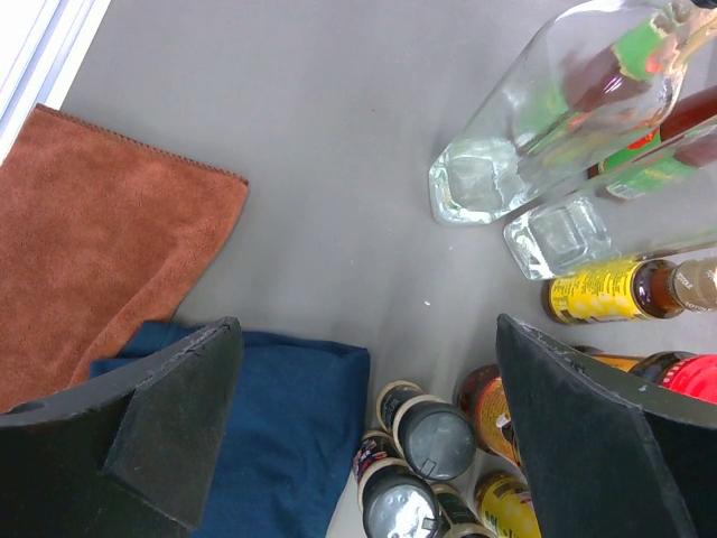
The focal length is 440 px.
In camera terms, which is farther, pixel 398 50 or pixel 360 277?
pixel 398 50

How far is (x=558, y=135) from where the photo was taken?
20.0cm

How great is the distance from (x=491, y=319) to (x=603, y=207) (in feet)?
0.416

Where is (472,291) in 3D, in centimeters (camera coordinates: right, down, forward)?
(8.7, 1.8, 35.3)

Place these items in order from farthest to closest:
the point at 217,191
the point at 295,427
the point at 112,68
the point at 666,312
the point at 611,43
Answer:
the point at 112,68, the point at 217,191, the point at 295,427, the point at 666,312, the point at 611,43

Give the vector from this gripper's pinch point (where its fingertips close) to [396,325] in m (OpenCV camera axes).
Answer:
(0.024, 0.024, 0.193)

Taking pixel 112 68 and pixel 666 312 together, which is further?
pixel 112 68

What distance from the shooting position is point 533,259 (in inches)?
13.39

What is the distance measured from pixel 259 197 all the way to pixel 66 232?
0.137m

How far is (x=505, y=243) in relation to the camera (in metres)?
0.363

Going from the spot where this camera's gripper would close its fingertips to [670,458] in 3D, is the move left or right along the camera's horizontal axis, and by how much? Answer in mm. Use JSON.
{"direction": "right", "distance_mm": 42}

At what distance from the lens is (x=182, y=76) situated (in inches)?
13.60

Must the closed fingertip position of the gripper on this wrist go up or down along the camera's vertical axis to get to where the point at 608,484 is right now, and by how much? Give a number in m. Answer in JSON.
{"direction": "down", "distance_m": 0.019}

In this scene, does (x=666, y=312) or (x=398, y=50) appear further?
(x=398, y=50)

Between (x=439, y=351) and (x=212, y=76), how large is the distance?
284 mm

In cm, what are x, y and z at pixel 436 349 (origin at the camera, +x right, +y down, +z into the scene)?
(5.7, 6.2, 34.3)

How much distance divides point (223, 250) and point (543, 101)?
24.0 centimetres

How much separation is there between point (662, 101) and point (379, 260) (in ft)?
0.698

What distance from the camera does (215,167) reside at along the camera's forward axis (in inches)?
12.64

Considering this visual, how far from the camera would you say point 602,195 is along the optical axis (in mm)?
260

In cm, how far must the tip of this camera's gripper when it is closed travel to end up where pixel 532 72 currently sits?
14.0

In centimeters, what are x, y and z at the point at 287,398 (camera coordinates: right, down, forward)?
(-5.3, 8.8, 29.8)

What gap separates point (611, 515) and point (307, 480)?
0.248 m

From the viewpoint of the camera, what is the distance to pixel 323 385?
30.4cm

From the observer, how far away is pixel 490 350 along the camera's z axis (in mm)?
349

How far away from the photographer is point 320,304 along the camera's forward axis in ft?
1.103

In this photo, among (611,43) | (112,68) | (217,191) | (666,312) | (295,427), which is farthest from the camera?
(112,68)
